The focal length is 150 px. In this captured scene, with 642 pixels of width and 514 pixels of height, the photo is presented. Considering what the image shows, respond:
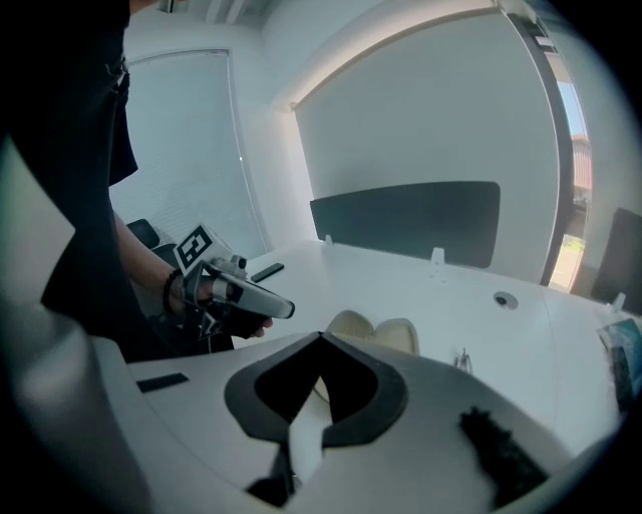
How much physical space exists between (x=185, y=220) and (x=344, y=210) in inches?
34.35

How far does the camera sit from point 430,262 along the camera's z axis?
17.06 inches

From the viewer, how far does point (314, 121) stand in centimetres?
75.3

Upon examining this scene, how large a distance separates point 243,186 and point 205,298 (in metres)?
0.89

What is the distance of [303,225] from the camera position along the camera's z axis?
1.09m

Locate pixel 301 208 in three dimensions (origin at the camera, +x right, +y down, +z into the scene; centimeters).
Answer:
(-15.2, -34.8, 105.7)

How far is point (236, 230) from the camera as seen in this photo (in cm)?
85.8

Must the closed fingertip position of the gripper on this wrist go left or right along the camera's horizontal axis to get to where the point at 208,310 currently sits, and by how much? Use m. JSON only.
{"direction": "left", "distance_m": 0.147}

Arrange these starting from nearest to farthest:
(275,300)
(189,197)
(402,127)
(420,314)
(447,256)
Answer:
(275,300) < (420,314) < (447,256) < (402,127) < (189,197)

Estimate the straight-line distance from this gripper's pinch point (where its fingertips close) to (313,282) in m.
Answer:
0.40

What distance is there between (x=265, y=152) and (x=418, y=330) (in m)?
1.16

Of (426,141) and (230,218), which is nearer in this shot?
(426,141)

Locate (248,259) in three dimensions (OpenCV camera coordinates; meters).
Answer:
(-0.480, 0.018, 0.925)

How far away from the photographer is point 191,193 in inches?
26.15

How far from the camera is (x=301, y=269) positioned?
24.03 inches

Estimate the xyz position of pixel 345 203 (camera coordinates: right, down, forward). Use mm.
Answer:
(99, -230, 629)

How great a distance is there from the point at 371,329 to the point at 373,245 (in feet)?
1.34

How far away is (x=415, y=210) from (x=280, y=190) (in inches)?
33.09

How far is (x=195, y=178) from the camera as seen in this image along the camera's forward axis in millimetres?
659

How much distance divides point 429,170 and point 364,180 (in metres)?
0.32

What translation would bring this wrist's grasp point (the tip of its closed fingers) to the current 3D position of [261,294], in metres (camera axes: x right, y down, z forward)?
(-0.062, -0.010, 0.055)

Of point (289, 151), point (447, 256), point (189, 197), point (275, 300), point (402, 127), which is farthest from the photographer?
point (289, 151)

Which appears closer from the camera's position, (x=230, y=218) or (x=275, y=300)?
(x=275, y=300)

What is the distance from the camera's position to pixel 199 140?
0.61 meters

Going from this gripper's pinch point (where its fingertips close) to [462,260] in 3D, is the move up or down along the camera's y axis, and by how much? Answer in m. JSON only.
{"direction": "up", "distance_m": 0.042}

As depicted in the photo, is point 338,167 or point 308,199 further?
point 308,199

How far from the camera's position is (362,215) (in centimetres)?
58.7
